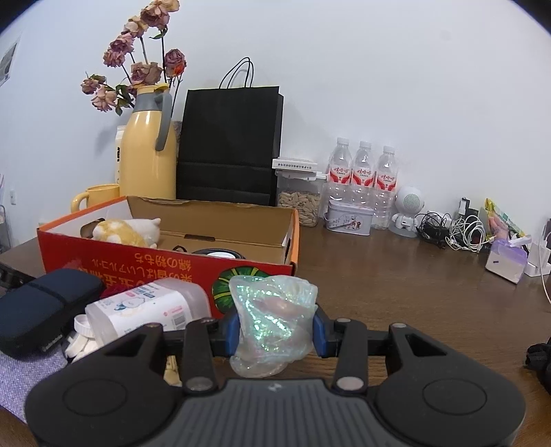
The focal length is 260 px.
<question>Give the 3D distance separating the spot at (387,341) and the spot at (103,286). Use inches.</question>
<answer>~9.6 in</answer>
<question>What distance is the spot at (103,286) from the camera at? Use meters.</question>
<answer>~0.208 m</answer>
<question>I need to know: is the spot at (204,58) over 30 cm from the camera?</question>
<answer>yes</answer>
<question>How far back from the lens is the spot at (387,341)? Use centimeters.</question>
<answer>~8.6 cm</answer>
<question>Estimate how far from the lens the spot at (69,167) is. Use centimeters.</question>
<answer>~77.9 cm</answer>
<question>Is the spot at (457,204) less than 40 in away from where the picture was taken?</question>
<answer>yes</answer>
